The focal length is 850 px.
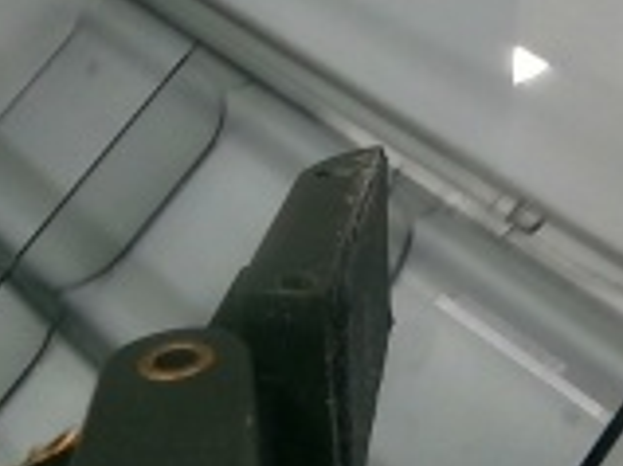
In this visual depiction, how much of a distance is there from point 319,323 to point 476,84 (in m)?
0.126

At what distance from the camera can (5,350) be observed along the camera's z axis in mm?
213

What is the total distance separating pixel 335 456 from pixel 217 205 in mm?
133

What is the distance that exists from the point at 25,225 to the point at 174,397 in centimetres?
16.5

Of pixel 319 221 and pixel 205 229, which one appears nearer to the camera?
pixel 319 221

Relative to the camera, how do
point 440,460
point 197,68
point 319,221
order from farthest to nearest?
point 197,68, point 440,460, point 319,221

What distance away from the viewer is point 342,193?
0.297 feet

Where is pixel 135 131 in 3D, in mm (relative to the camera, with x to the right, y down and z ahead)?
(-41, -25, 221)

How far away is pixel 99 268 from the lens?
0.210 metres

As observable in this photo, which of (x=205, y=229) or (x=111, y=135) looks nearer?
(x=205, y=229)

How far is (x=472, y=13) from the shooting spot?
19.4 centimetres

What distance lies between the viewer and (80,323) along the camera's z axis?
20.7 centimetres

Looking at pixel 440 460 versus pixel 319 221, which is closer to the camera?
pixel 319 221

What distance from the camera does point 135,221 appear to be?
0.211m

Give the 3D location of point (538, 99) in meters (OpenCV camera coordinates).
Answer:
(0.049, -0.029, 0.179)

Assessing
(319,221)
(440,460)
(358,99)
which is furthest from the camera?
(358,99)

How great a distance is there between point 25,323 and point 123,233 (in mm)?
30

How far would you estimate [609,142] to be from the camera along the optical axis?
16.9 cm

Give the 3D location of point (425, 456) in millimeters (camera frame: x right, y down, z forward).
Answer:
(22, 43, 165)

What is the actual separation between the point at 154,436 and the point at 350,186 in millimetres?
36

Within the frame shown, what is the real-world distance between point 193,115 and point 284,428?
14.8cm

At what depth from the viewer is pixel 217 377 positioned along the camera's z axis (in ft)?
0.235

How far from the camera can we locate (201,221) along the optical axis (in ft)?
0.669
